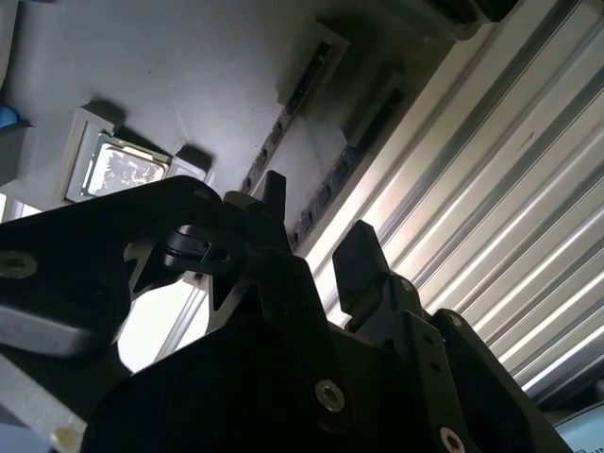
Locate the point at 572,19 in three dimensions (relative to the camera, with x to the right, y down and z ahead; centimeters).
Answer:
(12.4, -9.4, 16.9)

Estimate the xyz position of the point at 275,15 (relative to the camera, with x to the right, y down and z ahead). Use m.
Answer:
(-0.011, -0.092, 0.162)

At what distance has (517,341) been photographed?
0.883ft

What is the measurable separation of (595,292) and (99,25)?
32.7cm

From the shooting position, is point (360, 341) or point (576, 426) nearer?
point (360, 341)

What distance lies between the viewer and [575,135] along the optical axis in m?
0.195

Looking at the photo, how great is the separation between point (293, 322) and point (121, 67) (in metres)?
0.157

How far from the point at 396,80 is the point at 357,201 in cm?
7.5

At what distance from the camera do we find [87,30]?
165 mm

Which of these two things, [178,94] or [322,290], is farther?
[322,290]

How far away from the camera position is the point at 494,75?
7.10 inches

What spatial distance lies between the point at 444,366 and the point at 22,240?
0.090m

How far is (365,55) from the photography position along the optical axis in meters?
0.170

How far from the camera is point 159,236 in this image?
0.092 metres

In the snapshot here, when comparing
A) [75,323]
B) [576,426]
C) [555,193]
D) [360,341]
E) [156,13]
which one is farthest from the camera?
[576,426]

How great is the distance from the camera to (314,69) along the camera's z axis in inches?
6.04

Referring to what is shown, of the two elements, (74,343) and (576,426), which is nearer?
(74,343)

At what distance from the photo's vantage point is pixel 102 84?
0.576 feet

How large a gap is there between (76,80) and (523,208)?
24.6cm

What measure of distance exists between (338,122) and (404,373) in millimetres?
135

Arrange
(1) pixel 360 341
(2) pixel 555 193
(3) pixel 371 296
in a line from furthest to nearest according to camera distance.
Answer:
(2) pixel 555 193
(3) pixel 371 296
(1) pixel 360 341

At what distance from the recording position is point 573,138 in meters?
0.196

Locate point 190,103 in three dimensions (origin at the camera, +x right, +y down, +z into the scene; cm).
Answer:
(-5.4, -5.9, 18.0)
